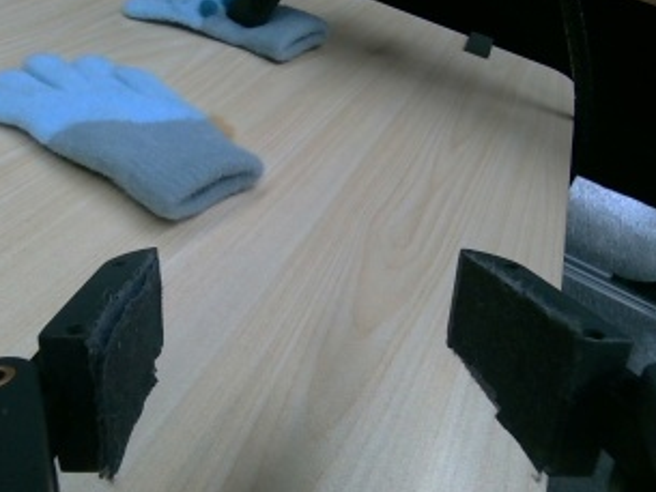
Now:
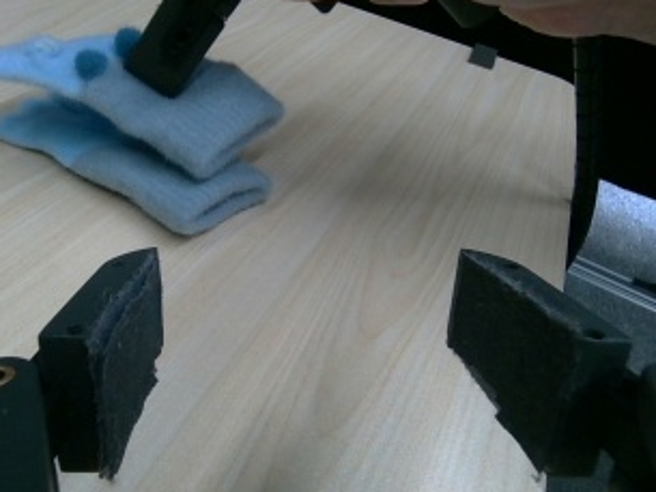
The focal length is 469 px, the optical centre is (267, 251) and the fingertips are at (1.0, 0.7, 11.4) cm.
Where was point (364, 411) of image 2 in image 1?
[359, 410]
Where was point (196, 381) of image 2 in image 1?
[181, 375]
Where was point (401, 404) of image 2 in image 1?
[397, 403]
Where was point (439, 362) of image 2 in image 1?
[437, 358]
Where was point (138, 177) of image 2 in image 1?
[121, 157]
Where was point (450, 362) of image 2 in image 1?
[448, 359]
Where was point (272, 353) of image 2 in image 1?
[262, 347]
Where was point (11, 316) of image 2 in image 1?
out of view
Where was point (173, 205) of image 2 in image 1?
[158, 187]
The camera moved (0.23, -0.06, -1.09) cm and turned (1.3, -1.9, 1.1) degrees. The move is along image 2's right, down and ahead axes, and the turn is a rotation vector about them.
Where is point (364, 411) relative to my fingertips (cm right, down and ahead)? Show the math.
Same point in image 1: (359, 410)
Lens distortion: small
Corrected for the turn = (359, 410) rotated by (-1.3, 1.9, -1.1) degrees = (379, 421)
Shift in x = 379 - 364 = 15 px
Pixels from centre = 379 - 267 = 112 px
Depth = (focal length · move right - pixels from centre · move ahead) / shift = (469 · 0.23 - 112 · (-1.09)) / 15 = (107.87 - (-122.08)) / 15 = 229.95 / 15 = 15.3 cm
Right of the camera = (x - centre x) · depth / focal length = (364 - 267) · 15.3 / 469 = 3.2 cm
Down from the camera = (y - centre y) · depth / focal length = (411 - 251) · 15.3 / 469 = 5.2 cm
Offset = (right, down, depth) - fingertips = (3.2, 5.2, 15.3) - (1.0, 0.7, 11.4) = (2.2, 4.5, 3.9) cm
Between the fingers? no
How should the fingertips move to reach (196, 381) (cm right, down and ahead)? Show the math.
Same point in image 1: (181, 375)
Lens distortion: small
Corrected for the turn = (181, 375) rotated by (-1.3, 1.9, -1.1) degrees = (199, 387)
Shift in y = 387 - 381 = 6 px, too small to triangulate
Estimated depth ≈ 15.2 cm
Right of the camera = (x - centre x) · depth / focal length = (196 - 267) · 15.2 / 469 = -2.3 cm
Down from the camera = (y - centre y) · depth / focal length = (381 - 251) · 15.2 / 469 = 4.2 cm
Offset = (right, down, depth) - fingertips = (-2.3, 4.2, 15.2) - (1.0, 0.7, 11.4) = (-3.3, 3.5, 3.8) cm
Between the fingers? no
